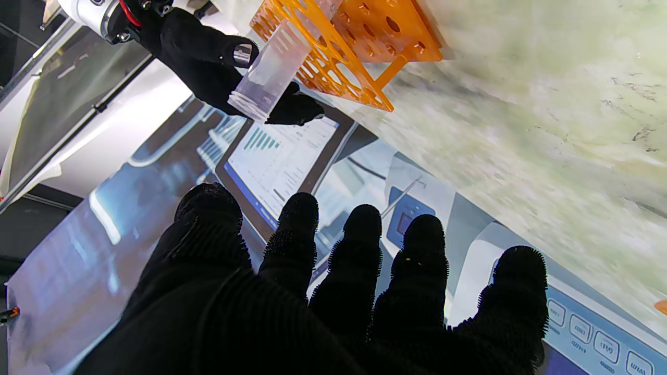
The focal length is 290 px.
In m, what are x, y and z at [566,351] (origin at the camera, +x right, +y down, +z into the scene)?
(0.334, 0.235, 0.398)

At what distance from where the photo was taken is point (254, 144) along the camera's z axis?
0.844 meters

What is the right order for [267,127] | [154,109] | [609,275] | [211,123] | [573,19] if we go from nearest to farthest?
[573,19], [609,275], [267,127], [211,123], [154,109]

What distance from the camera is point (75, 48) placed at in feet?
6.608

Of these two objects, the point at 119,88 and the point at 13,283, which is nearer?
the point at 13,283

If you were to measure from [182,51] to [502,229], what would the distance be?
1.738 feet

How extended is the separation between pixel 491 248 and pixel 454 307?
118mm

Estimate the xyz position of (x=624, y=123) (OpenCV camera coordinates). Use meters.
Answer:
(0.135, -0.029, 0.129)

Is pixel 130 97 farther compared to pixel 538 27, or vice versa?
pixel 130 97

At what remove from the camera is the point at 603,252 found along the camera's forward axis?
23.9 cm

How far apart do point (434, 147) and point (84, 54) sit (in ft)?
7.787

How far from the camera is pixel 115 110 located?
4.061 feet

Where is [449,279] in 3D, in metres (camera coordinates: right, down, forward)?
(0.208, 0.162, 0.494)

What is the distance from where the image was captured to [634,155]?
0.138 meters

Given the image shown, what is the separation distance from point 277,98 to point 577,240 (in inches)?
11.54

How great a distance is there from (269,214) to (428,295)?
632mm

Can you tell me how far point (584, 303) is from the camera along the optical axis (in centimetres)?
41.3

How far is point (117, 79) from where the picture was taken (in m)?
1.292

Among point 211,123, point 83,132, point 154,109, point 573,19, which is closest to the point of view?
point 573,19

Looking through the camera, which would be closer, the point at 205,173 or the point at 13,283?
the point at 205,173

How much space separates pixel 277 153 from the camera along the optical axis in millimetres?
787

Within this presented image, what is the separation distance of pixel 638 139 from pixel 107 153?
3.923 meters

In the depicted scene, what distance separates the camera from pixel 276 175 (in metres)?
0.755
